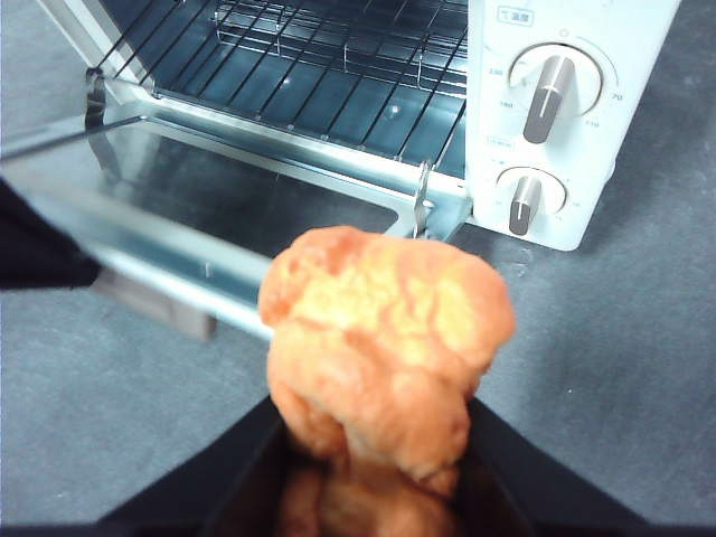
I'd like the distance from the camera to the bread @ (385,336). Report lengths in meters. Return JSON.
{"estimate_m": 0.090}
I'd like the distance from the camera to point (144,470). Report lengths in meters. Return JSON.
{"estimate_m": 0.313}
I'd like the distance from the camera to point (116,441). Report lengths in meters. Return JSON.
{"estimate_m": 0.324}
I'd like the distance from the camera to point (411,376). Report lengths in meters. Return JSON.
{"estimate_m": 0.086}
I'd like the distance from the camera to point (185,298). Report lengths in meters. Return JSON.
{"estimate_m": 0.218}
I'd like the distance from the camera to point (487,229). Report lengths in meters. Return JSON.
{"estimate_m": 0.354}
